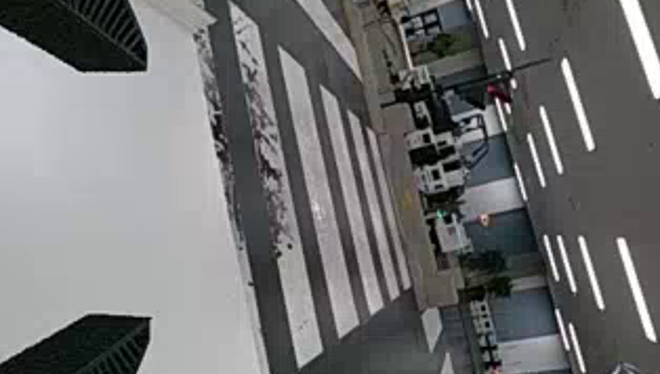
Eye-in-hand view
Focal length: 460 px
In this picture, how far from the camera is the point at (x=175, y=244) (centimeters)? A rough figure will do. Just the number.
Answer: 56
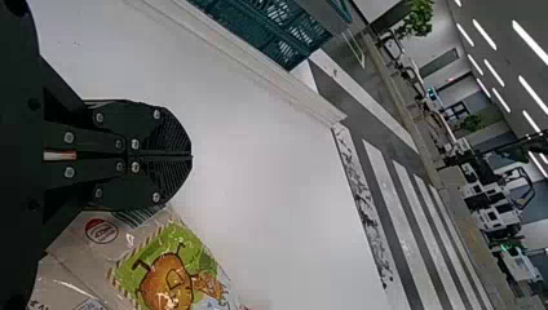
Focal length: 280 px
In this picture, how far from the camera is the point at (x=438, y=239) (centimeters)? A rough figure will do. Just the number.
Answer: 402
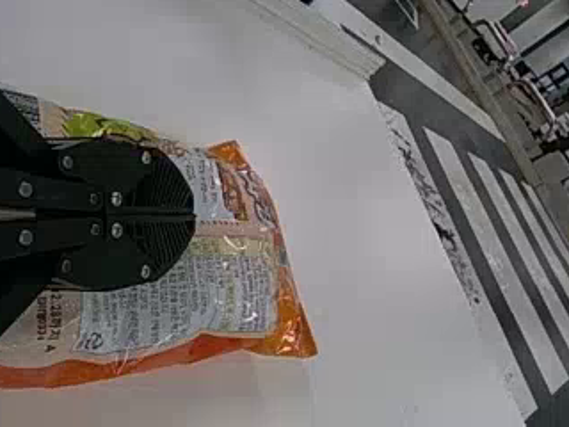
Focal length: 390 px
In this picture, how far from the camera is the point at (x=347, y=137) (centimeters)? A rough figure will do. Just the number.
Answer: 52
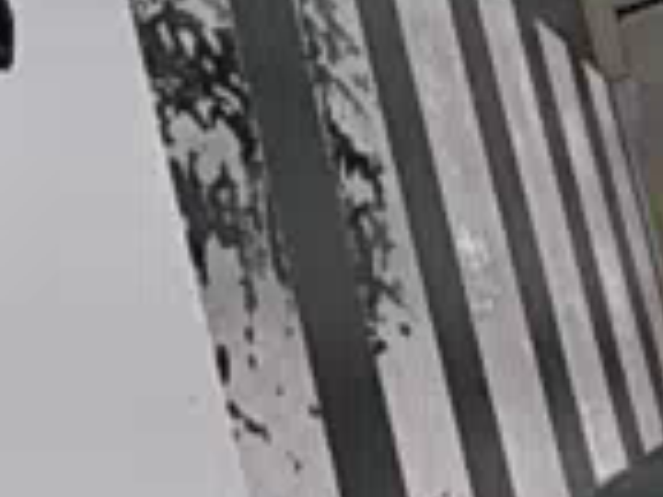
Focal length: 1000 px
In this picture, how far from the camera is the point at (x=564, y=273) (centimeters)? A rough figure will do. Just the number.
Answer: 427
